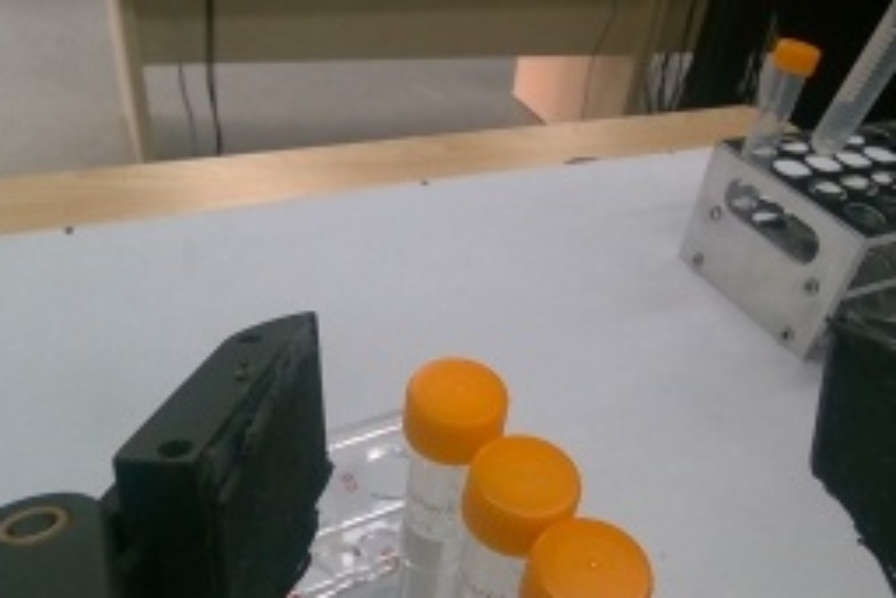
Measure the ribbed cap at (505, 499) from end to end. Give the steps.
Actual size ≈ 2.3 cm
Endpoints: (469, 531), (562, 452)
Size in pixels = sqrt((562 - 469)^2 + (531 - 452)^2) = 122 px
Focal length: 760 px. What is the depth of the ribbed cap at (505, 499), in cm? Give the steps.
Distance = focal length * actual size / size in pixels = 760 * 2.3 / 122 = 14.3 cm
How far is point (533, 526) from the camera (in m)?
0.13
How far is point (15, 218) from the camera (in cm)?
41.9
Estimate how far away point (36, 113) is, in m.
1.98
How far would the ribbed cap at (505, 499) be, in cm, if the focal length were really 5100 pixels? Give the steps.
Distance = focal length * actual size / size in pixels = 5100 * 2.3 / 122 = 96.1 cm
